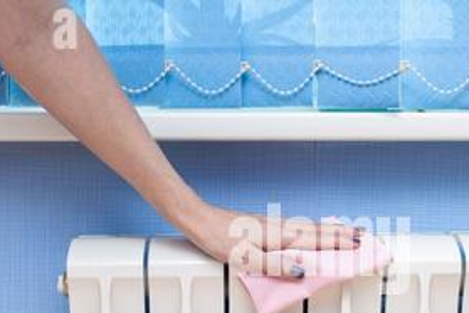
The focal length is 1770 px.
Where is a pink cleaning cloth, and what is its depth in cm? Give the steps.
Position in the image: (315, 275)
Edges: (251, 298), (387, 249)
Span in pixels = √((387 - 251)² + (298 - 249)²) = 145 px
True span ≈ 14.5 cm
Depth = focal length × true span / span in pixels = 1770 × 14.5 / 145 = 177.0 cm
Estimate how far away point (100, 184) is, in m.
1.924
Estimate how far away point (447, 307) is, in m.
1.839
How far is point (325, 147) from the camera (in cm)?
192.9
